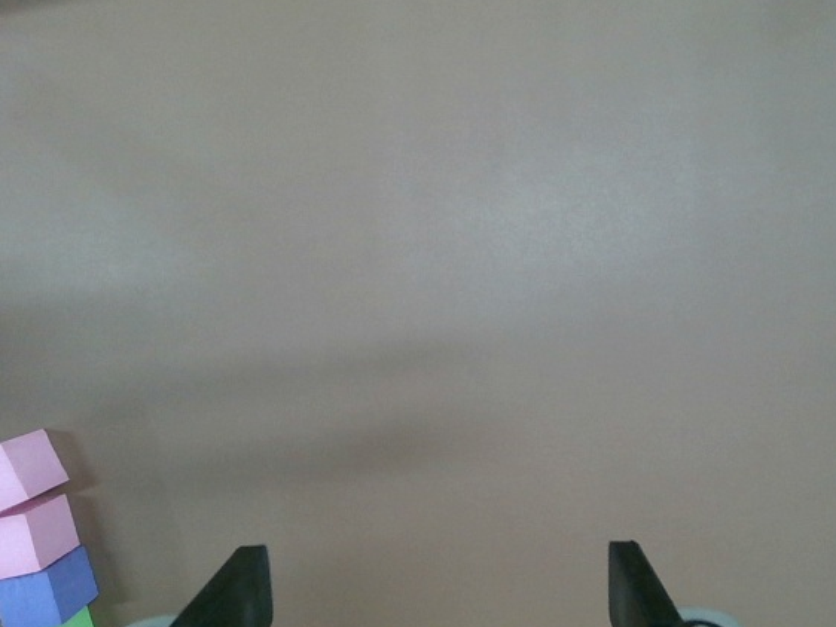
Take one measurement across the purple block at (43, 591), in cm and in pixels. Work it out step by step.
Actual size ≈ 5.9 cm
Endpoints: (36, 573), (58, 625)
Size in the image = √((58 - 36)² + (625 - 573)²) = 56 px
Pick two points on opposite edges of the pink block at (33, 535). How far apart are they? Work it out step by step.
Actual size ≈ 7.0 cm
Endpoints: (25, 502), (41, 568)
Size in the image = √((41 - 25)² + (568 - 502)²) = 68 px
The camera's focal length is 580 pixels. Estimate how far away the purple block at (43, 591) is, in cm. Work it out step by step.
Depth = focal length · actual size / size in the image = 580 · 5.9 / 56 = 61.1 cm
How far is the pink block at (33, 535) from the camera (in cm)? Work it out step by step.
Depth = focal length · actual size / size in the image = 580 · 7.0 / 68 = 59.7 cm
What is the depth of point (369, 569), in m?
0.649
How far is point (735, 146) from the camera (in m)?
0.591
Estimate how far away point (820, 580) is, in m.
0.652
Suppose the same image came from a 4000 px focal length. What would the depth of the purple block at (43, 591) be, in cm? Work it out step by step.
Depth = focal length · actual size / size in the image = 4000 · 5.9 / 56 = 421.4 cm
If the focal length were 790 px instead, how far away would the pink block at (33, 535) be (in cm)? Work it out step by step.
Depth = focal length · actual size / size in the image = 790 · 7.0 / 68 = 81.3 cm
